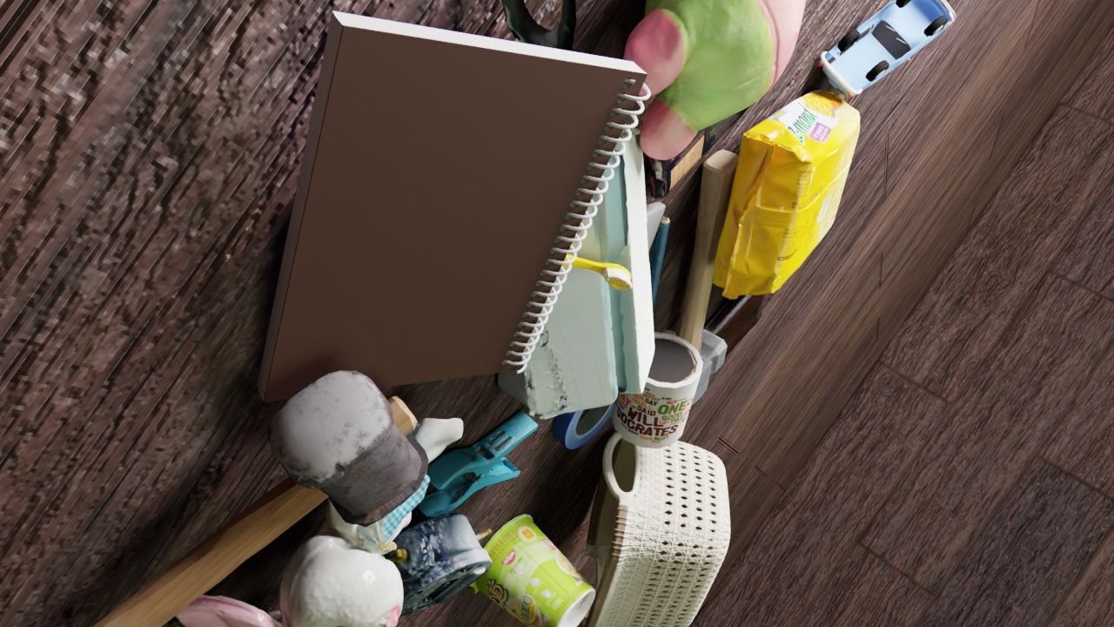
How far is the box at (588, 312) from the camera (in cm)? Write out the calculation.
Edges: (642, 151), (527, 406)
True size parallel to the image plane: about 19.6 cm
Size in pixels = sqrt((642 - 527)^2 + (406 - 151)^2) = 280 px
Focal length: about 800 px
Depth = focal length * true size / size in pixels = 800 * 19.6 / 280 = 56.0 cm
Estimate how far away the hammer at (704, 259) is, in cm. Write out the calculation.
Edges: (712, 154), (698, 400)
True size parallel to the image plane: about 25.7 cm
Size in pixels = sqrt((712 - 698)^2 + (400 - 154)^2) = 246 px
Depth = focal length * true size / size in pixels = 800 * 25.7 / 246 = 83.6 cm
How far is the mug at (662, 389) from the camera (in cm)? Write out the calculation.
Edges: (687, 341), (634, 445)
True size parallel to the image plane: about 11.6 cm
Size in pixels = sqrt((687 - 634)^2 + (445 - 341)^2) = 117 px
Depth = focal length * true size / size in pixels = 800 * 11.6 / 117 = 79.3 cm
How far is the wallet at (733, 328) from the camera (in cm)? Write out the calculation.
Edges: (767, 297), (725, 342)
True size parallel to the image plane: about 8.0 cm
Size in pixels = sqrt((767 - 725)^2 + (342 - 297)^2) = 62 px
Depth = focal length * true size / size in pixels = 800 * 8.0 / 62 = 103.2 cm
